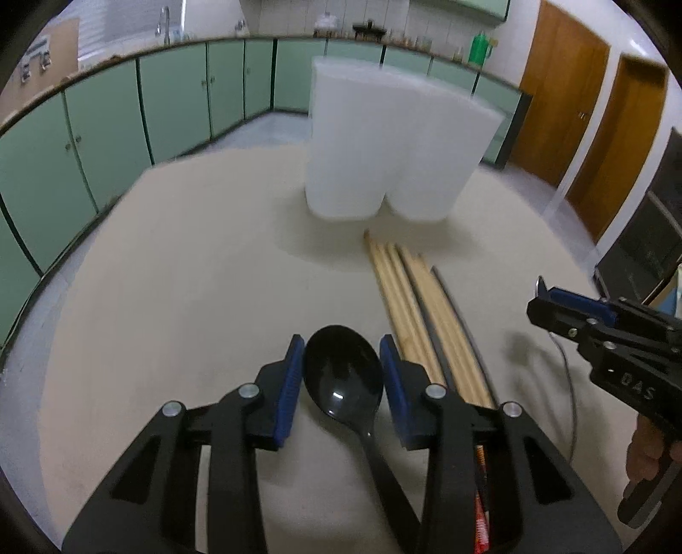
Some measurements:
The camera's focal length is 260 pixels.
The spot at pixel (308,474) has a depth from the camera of 0.098 m.
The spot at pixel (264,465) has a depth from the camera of 0.098 m.
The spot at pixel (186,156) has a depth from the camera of 1.301 m.
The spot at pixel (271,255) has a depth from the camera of 0.182 m.
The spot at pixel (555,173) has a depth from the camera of 1.976 m.
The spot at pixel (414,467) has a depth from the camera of 0.104 m.
